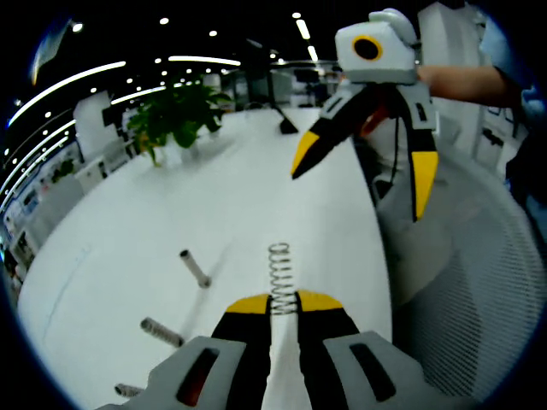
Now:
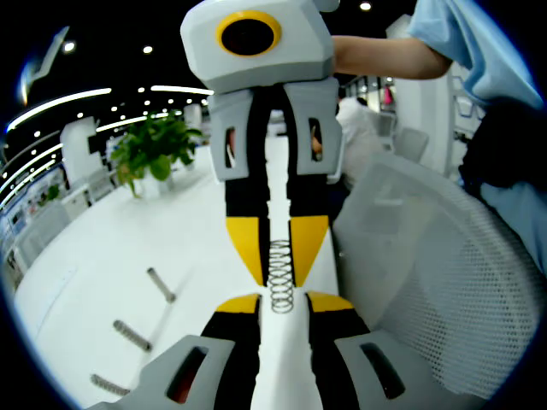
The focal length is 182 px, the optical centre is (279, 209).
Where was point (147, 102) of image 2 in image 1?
[164, 73]
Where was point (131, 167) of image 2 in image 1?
[151, 135]
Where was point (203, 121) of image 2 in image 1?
[224, 90]
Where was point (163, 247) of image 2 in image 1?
[191, 220]
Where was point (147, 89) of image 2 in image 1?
[164, 59]
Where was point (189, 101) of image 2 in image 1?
[208, 70]
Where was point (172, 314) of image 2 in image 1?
[206, 302]
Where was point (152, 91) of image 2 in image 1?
[170, 62]
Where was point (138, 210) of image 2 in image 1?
[160, 180]
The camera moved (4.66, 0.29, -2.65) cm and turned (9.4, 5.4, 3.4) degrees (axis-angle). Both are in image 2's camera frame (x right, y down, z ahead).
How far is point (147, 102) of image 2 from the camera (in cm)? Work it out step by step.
In image 1: (164, 73)
Lens distortion: too large to triangulate
Depth ≈ 372.9 cm
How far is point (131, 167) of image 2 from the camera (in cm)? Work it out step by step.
In image 1: (151, 135)
Lens distortion: too large to triangulate
Depth ≈ 44.2 cm
